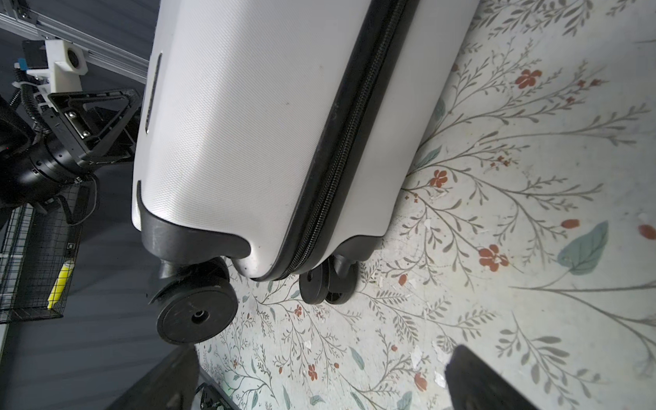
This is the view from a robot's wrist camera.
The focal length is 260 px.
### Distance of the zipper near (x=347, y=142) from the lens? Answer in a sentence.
From the lens, the zipper near (x=347, y=142) is about 17.6 cm away.

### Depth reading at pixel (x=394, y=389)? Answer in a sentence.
Seen from the camera, pixel (x=394, y=389) lies at a depth of 23.9 cm.

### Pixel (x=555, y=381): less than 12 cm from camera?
no

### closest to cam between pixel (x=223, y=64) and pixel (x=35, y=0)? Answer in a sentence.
When pixel (x=223, y=64) and pixel (x=35, y=0) are compared by distance to the camera, the closer is pixel (x=223, y=64).

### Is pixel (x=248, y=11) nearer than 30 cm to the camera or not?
yes

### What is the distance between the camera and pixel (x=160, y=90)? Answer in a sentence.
Pixel (x=160, y=90) has a depth from the camera of 14.0 cm.

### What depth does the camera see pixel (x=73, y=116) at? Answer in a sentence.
Looking through the camera, pixel (x=73, y=116) is about 28.1 cm away.

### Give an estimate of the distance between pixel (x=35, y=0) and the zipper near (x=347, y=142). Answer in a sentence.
The Euclidean distance from pixel (x=35, y=0) to the zipper near (x=347, y=142) measures 84.0 cm.

